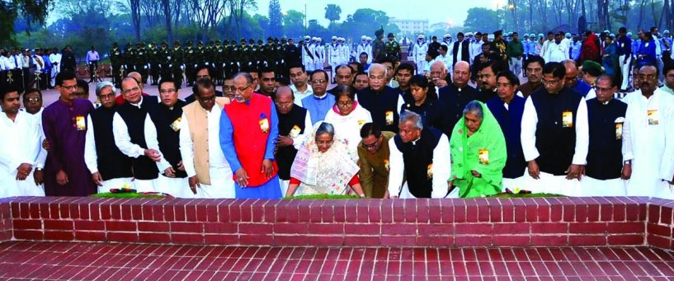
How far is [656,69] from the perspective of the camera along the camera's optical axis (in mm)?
6800

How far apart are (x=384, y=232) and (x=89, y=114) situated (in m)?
3.36

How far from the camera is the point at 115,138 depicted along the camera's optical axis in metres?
6.63

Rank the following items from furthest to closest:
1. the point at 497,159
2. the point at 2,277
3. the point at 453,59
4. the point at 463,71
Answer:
1. the point at 453,59
2. the point at 463,71
3. the point at 497,159
4. the point at 2,277

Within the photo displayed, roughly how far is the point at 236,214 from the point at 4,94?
3.21 meters

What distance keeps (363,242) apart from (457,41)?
2182cm

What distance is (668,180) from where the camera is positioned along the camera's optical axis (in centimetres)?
651

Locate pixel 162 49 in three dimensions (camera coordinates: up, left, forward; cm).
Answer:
(342, 650, 2653)

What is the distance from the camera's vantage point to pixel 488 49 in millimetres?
21752

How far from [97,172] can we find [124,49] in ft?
71.1

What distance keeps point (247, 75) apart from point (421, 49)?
2362 centimetres

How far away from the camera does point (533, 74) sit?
24.4ft

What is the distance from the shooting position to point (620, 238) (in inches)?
192

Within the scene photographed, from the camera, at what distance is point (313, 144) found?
6237 millimetres

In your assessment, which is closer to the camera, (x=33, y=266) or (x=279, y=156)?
(x=33, y=266)

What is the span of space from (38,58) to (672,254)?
1122 inches

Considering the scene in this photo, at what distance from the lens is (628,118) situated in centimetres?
662

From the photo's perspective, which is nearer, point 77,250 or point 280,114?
point 77,250

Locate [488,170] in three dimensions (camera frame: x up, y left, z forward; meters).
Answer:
(-0.26, -1.30, 6.11)

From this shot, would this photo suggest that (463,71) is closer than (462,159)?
No

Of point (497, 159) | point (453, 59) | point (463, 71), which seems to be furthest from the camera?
point (453, 59)

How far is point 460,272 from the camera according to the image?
4.43 meters

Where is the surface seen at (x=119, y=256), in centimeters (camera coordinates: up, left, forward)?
(-81, 152, 494)
